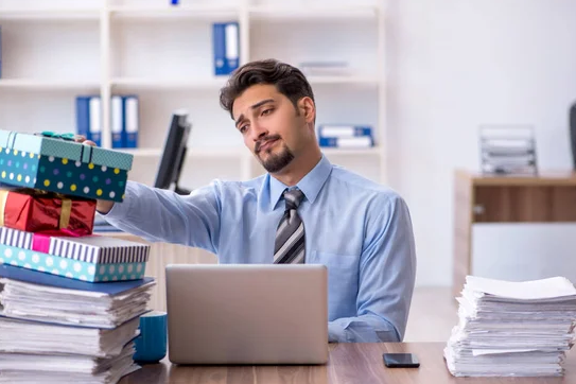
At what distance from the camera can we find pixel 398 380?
171 cm

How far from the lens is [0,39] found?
5.68 metres

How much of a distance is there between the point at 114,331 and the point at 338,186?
914 millimetres

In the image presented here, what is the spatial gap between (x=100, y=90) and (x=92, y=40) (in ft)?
1.04

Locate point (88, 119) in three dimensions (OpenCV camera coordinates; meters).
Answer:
(-1.19, -0.43, 5.58)

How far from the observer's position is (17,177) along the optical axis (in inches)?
64.7

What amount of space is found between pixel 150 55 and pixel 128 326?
4.33m

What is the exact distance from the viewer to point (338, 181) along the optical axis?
8.03ft

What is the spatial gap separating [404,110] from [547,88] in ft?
3.03

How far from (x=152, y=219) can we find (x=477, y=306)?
0.90m

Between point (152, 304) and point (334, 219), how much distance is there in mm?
1383

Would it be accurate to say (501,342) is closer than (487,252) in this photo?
Yes

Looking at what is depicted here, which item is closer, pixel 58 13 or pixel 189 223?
pixel 189 223

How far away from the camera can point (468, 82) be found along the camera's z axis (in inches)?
236

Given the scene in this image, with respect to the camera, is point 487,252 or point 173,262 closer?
point 173,262

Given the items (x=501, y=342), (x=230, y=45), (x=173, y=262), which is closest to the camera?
(x=501, y=342)

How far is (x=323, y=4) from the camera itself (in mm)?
5901

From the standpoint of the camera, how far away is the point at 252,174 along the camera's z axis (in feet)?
19.2

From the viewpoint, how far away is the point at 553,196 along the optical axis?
18.1ft

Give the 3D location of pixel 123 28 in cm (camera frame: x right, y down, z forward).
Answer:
(-103, -103, 587)

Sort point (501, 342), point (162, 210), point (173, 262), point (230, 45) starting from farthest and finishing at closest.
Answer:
point (230, 45)
point (173, 262)
point (162, 210)
point (501, 342)

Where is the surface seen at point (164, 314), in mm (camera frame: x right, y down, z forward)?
(-245, 244, 1863)

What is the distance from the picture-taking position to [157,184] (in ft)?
11.6
